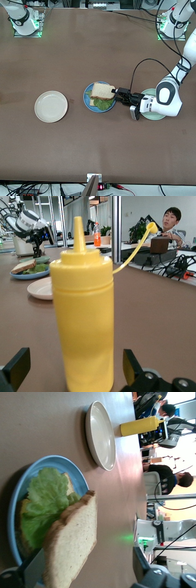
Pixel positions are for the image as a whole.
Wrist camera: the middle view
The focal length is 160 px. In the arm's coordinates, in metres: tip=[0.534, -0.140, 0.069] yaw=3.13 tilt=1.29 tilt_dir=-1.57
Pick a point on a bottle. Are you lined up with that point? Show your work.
Bottle: at (83, 318)
Spot straight below the gripper: (78, 352)
Offset right in the picture ≈ 0.010 m
Offset up in the picture ≈ -0.010 m, after correcting for the viewing angle (in raw pixels, the point is above the landing spot)
Picture right, in the arm's axes = (cos(yaw), sin(yaw)) = (cos(3.13), sin(3.13)) = (-1.000, 0.012)
Picture up, in the arm's axes = (-sin(yaw), cos(yaw)) = (-0.012, -1.000)
Move = offset right · picture right + offset up · picture up = 0.010 · (-1.000, 0.012) + (-0.010) · (-0.012, -1.000) = (-0.010, 0.010) m
Goal = tip + move = (0.534, -0.140) + (-0.010, 0.010) = (0.524, -0.130) m
Distance to move = √((-0.010)² + 0.010²) = 0.014 m
Lined up (within 0.02 m)? 0.014 < 0.02, so yes
